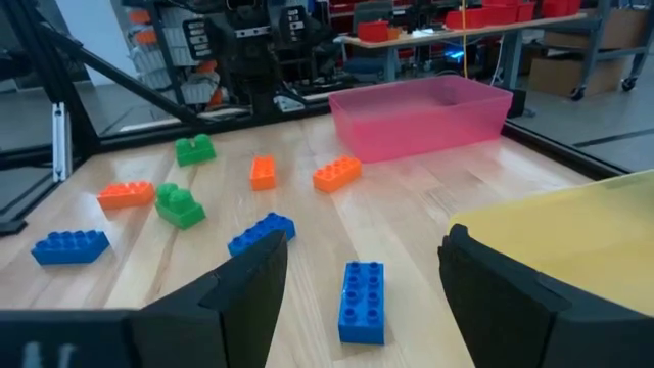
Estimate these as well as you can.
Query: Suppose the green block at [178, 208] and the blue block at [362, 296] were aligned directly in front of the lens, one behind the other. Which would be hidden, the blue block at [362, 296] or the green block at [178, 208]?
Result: The green block.
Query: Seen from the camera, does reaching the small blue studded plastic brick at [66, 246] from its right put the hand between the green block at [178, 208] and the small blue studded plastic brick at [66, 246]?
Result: Yes.
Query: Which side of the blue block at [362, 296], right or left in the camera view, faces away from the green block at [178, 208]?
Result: Right.
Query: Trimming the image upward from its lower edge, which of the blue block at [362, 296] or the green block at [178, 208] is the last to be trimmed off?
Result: The green block.
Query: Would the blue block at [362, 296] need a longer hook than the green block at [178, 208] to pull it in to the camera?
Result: No.
